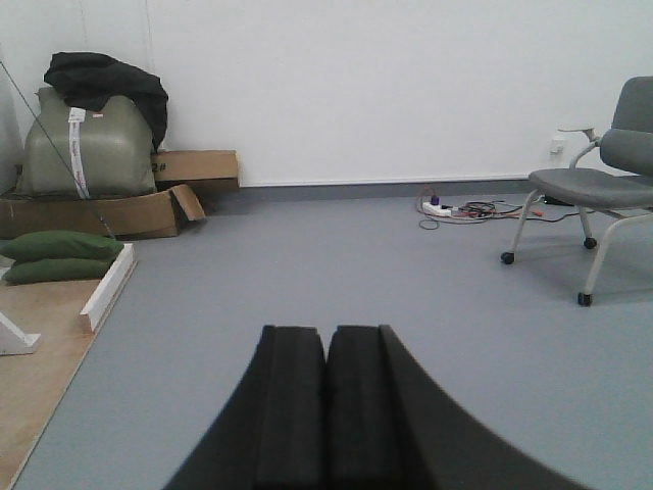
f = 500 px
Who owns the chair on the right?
I can't tell from the photo.
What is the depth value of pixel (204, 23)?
About 2.81 m.
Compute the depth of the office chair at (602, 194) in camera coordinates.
It's 1.92 m away.
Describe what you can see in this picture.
Your dark gripper fingers point out over a smooth floor in a white-walled room, with a wheeled chair and some cables on the right, and a cardboard box, a large green bulky object and a wooden board on the left.
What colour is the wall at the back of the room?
The wall is white.
